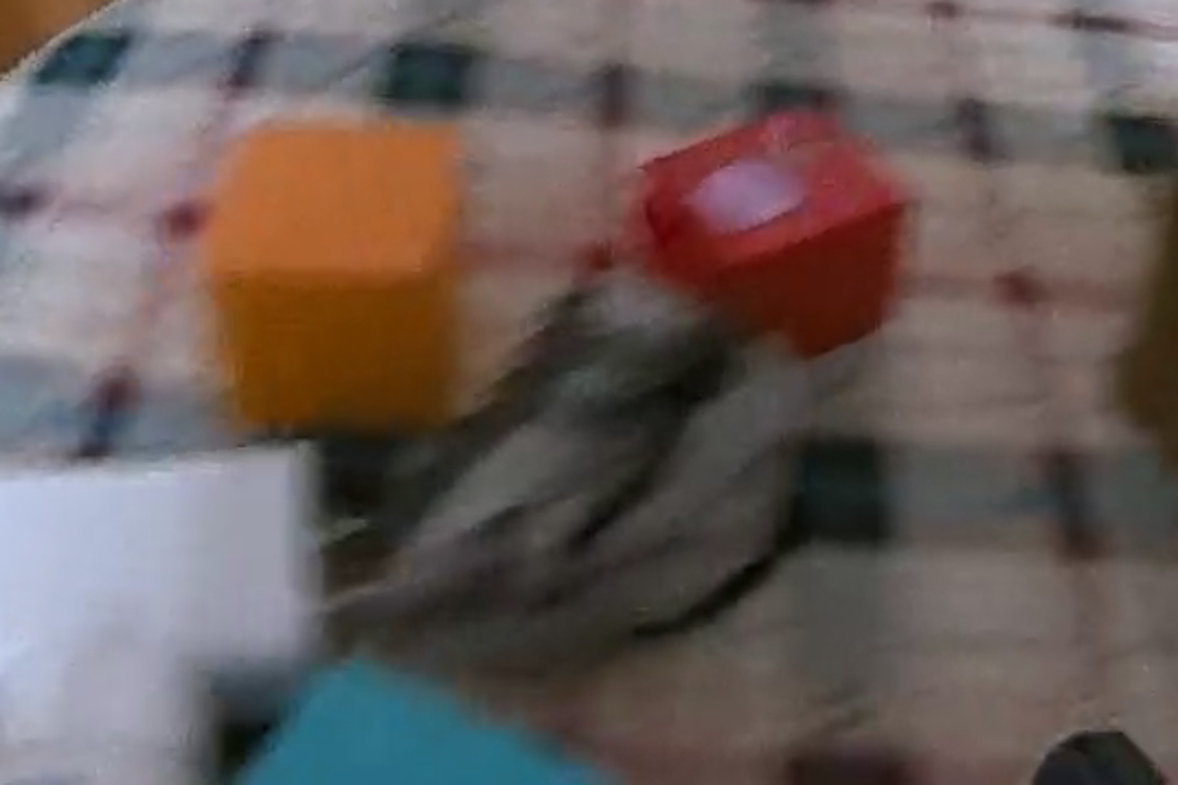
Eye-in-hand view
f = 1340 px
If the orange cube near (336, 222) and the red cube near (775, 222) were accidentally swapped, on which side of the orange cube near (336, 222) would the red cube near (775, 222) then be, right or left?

left

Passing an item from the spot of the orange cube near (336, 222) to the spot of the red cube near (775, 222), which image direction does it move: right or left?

right

